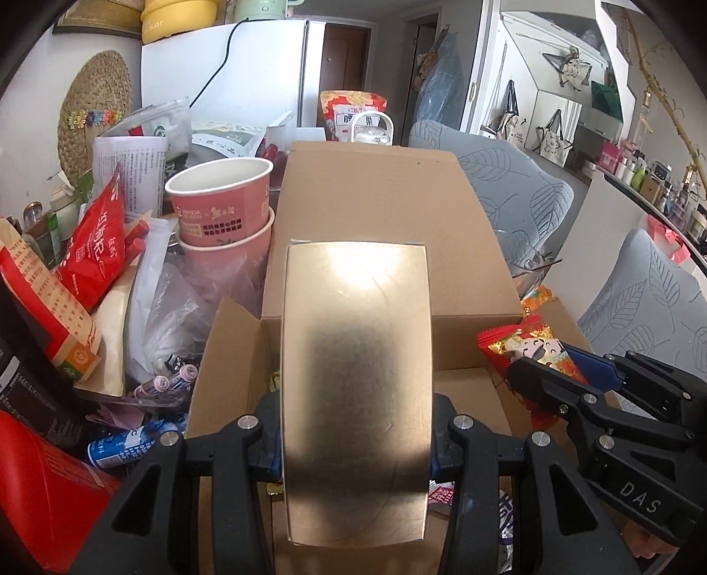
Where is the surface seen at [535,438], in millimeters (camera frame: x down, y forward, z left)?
(43, 61, -57)

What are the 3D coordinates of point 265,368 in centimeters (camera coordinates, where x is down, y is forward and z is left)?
(5.1, 18.7, 6.4)

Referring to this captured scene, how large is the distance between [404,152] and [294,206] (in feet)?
0.57

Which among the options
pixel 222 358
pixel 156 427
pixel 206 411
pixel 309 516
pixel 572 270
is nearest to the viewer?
pixel 309 516

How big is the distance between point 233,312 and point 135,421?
15.3cm

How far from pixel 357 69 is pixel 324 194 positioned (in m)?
3.61

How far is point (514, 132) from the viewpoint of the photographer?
4.449 feet

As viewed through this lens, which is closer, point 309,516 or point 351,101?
point 309,516

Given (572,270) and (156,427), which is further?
(572,270)

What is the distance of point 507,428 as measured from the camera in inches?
8.60

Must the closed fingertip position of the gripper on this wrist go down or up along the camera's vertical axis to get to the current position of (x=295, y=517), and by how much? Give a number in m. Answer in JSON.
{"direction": "down", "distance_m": 0.032}

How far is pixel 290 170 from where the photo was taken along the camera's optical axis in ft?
0.89

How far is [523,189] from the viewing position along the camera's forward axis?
396 millimetres

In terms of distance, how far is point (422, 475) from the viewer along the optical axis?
6.6 centimetres

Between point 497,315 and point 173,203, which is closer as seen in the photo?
point 173,203

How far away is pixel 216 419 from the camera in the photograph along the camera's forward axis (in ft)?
0.37

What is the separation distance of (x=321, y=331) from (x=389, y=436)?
3.6cm

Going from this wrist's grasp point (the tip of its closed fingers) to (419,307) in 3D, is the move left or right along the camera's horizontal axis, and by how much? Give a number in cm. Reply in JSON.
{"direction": "right", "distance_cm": 2.0}

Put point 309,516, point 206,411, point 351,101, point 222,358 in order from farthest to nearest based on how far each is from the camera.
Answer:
point 351,101 > point 222,358 > point 206,411 > point 309,516

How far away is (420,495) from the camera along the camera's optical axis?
0.214ft

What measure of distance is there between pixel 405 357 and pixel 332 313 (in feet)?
0.08

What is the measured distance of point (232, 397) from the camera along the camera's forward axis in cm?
13.0

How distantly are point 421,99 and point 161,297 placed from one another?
2033 mm

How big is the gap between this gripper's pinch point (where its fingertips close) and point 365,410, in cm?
6.1

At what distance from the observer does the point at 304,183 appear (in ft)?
0.85

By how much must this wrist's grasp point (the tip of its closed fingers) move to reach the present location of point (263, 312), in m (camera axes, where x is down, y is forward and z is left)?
(-0.026, 0.059, 0.065)

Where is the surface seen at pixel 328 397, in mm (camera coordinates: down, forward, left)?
(27, 70, 6)
